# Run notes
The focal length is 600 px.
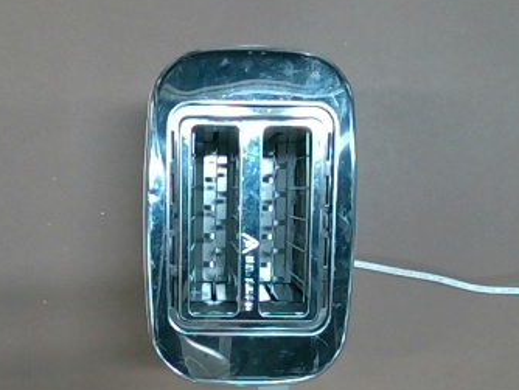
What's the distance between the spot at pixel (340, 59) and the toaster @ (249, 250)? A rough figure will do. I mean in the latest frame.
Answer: 10 in
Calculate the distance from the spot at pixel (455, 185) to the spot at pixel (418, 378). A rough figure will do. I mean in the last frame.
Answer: 8 in
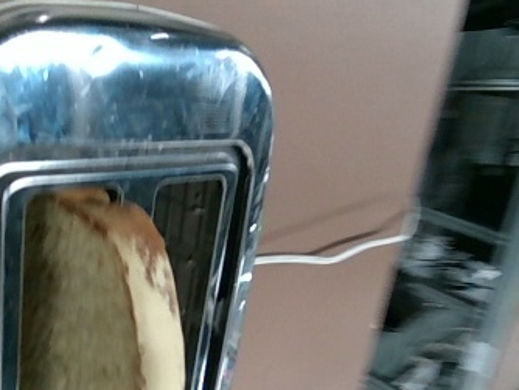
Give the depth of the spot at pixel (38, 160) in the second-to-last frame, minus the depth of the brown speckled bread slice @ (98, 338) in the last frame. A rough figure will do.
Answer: 16 in
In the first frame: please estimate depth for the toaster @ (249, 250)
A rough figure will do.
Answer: 17 in
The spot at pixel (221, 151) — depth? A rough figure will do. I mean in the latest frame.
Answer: 9 in
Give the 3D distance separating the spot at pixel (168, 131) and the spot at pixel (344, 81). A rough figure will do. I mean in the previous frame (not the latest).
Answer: 5 in
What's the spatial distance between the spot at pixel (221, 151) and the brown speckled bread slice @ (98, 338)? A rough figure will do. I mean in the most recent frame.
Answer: 3 in
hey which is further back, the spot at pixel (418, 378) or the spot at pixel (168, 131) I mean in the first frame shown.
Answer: The spot at pixel (418, 378)
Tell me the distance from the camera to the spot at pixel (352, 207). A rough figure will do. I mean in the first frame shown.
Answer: 18 in
